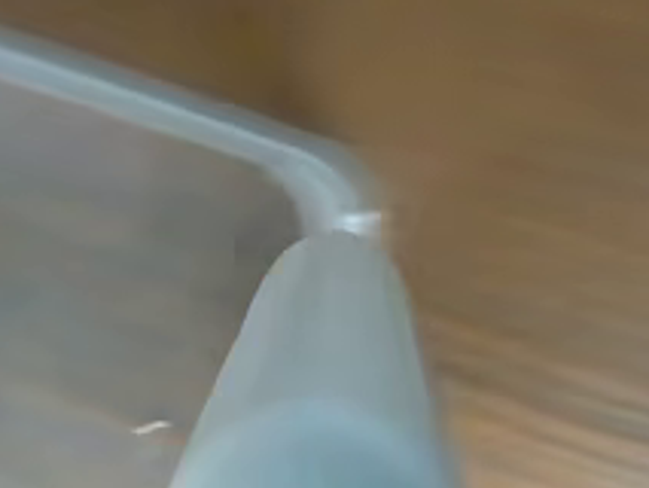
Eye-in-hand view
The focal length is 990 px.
Is the point at 489,279 at less than 20 centimetres from the camera?
1) Yes
2) No
Answer: 2) No
In this photo, does the point at 95,239 lie less than 20 centimetres from the point the shot was taken from?
1) Yes
2) No
Answer: 2) No
What's the distance from my viewpoint to the point at 595,449?
1) 11.5 centimetres
2) 19.6 centimetres
3) 33.5 centimetres
4) 57.2 centimetres
Answer: 3) 33.5 centimetres
Find the real distance, not the image one, between the point at 22,208 and the point at 290,141.
1) 10.1 centimetres
2) 22.1 centimetres
Answer: 1) 10.1 centimetres
Tell me the distance from the viewpoint to the point at 290,141.
1) 33.8 centimetres
2) 17.6 centimetres
Answer: 1) 33.8 centimetres
The point at 489,279 from the point at 95,239, distance?
1) 20.2 centimetres
2) 13.8 centimetres
Answer: 2) 13.8 centimetres
